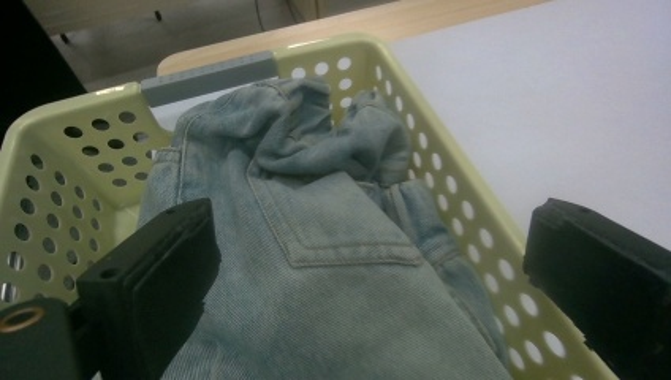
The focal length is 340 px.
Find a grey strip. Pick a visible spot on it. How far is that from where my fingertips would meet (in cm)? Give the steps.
Where the fingertips would meet: pixel (364, 212), depth ≈ 11.4 cm
Grey strip: pixel (208, 76), depth ≈ 20.1 cm
Ahead = object depth - fingertip depth = 20.1 - 11.4 = 8.7 cm
Right of the fingertips ≈ -8.4 cm
Down from the fingertips ≈ -7.4 cm
Total distance = √(ahead² + right² + down²) = √(8.7² + (-8.4)² + (-7.4)²) = 14.2 cm
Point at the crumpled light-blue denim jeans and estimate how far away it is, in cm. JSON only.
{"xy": [333, 230], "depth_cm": 14.5}
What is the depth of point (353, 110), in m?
0.192
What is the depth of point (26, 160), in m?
0.174
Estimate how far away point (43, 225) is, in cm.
17.2
